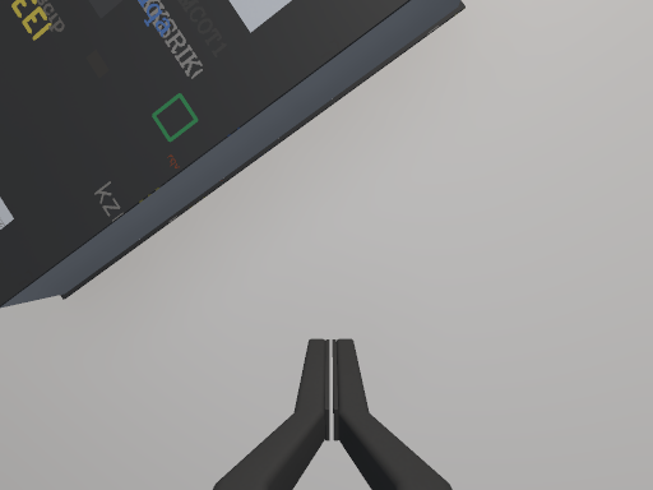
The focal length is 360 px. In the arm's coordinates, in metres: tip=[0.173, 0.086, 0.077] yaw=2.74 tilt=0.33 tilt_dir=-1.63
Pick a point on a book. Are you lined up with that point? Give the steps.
Book: pixel (161, 110)
Where the gripper would land: (337, 332)
Offset right in the image ≈ -0.049 m
Offset up in the image ≈ 0.074 m
Image right, in the arm's axes = (cos(yaw), sin(yaw)) = (cos(2.74), sin(2.74)) = (-0.920, 0.391)
Image up, in the arm's axes = (-sin(yaw), cos(yaw)) = (-0.391, -0.920)
Move = offset right × image right + offset up × image up = -0.049 × (-0.920, 0.391) + 0.074 × (-0.391, -0.920) = (0.016, -0.087) m
Goal = tip + move = (0.173, 0.086) + (0.016, -0.087) = (0.189, -0.001) m
Distance to move = √(0.016² + (-0.087)²) = 0.088 m
Lined up (within 0.02 m)? 0.088 ≥ 0.02, so no
